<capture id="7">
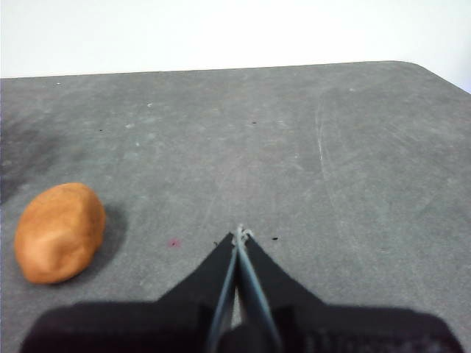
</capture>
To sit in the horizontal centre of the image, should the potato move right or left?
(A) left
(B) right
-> (B)
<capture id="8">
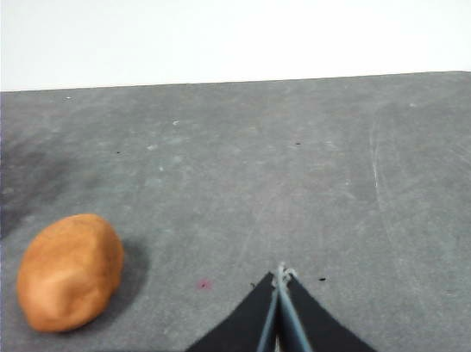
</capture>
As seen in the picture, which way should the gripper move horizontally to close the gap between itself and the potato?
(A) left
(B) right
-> (A)
